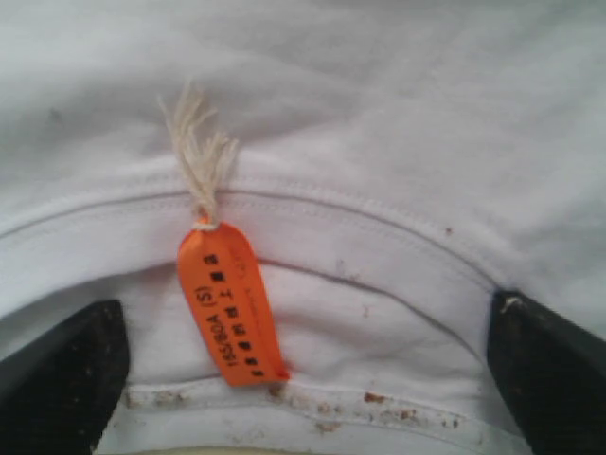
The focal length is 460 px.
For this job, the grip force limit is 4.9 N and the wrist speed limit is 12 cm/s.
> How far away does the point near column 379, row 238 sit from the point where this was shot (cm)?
As far as I can tell, the point near column 379, row 238 is 11.4 centimeters from the camera.
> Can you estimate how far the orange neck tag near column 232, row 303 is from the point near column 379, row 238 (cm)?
The estimated distance from the orange neck tag near column 232, row 303 to the point near column 379, row 238 is 3.9 centimeters.
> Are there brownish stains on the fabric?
Yes, there are brownish stains on the fabric.
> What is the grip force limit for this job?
The grip force limit is 4.9 N.
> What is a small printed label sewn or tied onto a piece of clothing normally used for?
It is normally used to give details such as the garment's size or type.
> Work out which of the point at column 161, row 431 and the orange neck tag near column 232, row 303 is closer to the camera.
For the point at column 161, row 431 versus the orange neck tag near column 232, row 303, closer to the camera is the orange neck tag near column 232, row 303.
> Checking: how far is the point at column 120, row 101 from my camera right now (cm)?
From the viewpoint of this photo, the point at column 120, row 101 is 10.2 centimeters away.
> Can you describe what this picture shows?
It shows a close view of stained white fabric with stitched seams, an orange printed tag with a frayed cream tassel at its top, and dark gripper fingers at the lower left and right edges.
